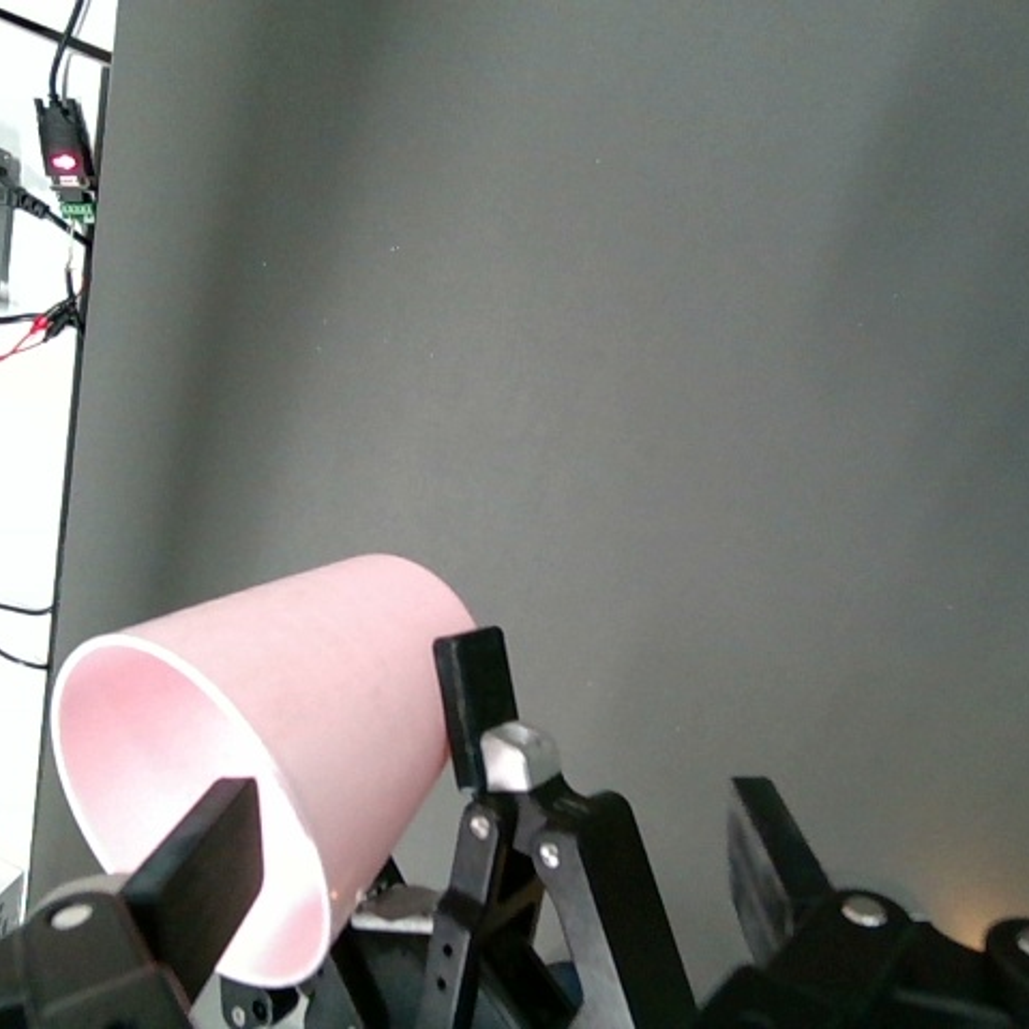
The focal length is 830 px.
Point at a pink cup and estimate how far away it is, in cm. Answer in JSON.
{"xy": [296, 684], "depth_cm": 16.1}
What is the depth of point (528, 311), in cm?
60.3
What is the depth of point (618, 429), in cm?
62.0
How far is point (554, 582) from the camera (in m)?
0.68
